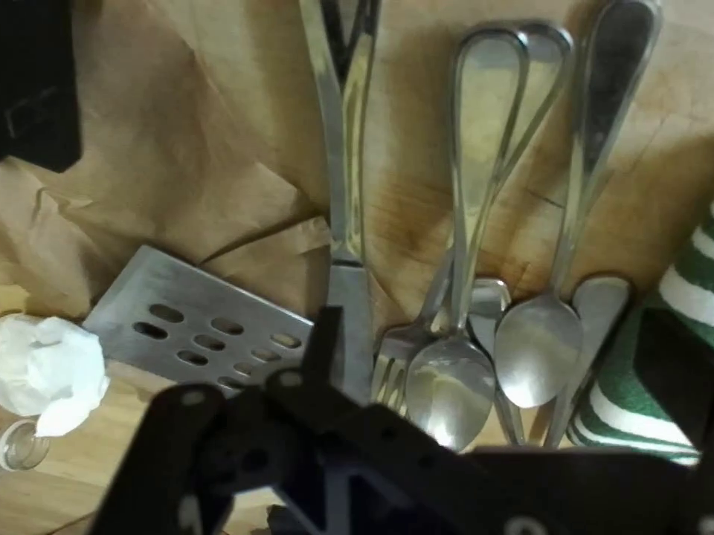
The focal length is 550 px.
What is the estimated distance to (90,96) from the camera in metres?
0.193

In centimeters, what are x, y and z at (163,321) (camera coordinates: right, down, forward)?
(-8.5, 2.4, 24.7)

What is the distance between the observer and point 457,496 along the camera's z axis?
0.074 m

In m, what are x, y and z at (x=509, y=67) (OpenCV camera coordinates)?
(0.044, -0.058, 0.157)

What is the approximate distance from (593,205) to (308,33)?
0.362 ft

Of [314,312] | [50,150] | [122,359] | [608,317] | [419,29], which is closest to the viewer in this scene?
[419,29]

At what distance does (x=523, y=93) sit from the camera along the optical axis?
0.161 metres

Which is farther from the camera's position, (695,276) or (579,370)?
(579,370)

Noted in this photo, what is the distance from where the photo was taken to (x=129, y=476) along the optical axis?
3.48 inches

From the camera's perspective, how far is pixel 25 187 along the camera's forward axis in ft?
0.720

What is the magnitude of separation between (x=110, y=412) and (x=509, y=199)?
0.894ft

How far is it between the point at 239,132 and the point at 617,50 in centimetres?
12.1

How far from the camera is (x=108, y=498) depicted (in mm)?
85

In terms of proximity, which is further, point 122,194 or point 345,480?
point 122,194

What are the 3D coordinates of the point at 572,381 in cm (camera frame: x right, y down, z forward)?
(9.6, 5.1, 23.7)

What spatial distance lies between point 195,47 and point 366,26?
0.056m

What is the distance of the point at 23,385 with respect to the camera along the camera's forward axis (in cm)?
25.5

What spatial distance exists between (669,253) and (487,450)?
0.137 m

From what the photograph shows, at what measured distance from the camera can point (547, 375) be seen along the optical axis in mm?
230

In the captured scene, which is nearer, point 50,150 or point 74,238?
point 50,150

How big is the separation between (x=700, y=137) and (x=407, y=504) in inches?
5.95

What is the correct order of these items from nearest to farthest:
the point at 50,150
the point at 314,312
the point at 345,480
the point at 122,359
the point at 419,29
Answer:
1. the point at 345,480
2. the point at 419,29
3. the point at 50,150
4. the point at 314,312
5. the point at 122,359

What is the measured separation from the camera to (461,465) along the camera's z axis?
8.2cm
